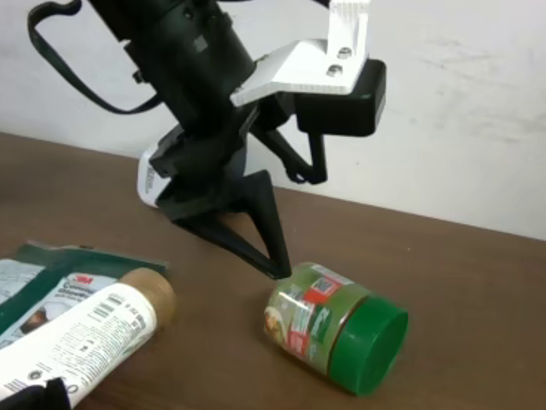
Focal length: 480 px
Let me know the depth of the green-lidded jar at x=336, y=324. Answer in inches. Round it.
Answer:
12 in from the camera.
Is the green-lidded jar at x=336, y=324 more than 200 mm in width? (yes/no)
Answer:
no
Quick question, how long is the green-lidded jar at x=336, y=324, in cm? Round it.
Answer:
Roughly 10 cm at its longest.
